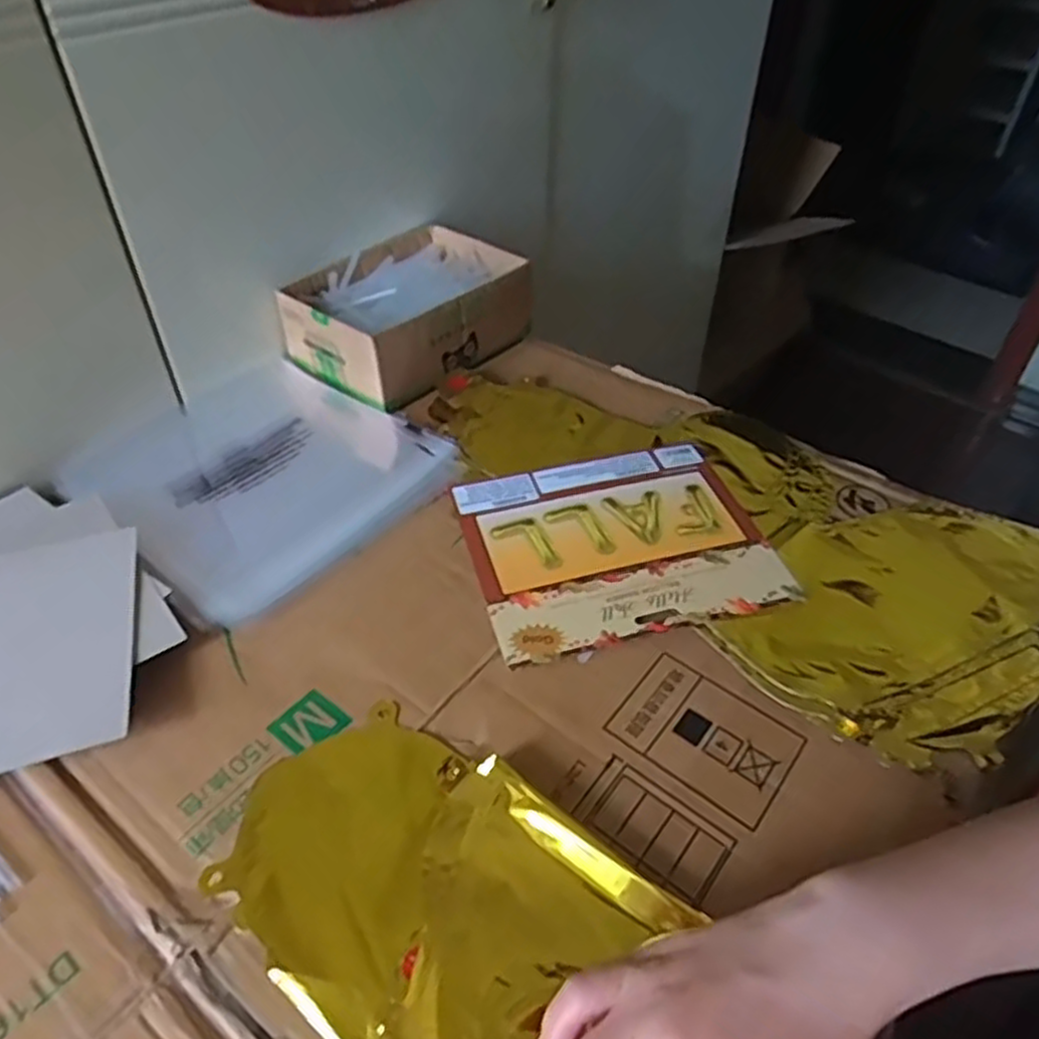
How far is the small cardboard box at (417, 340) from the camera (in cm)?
67.1
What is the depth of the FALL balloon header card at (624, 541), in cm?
51.5
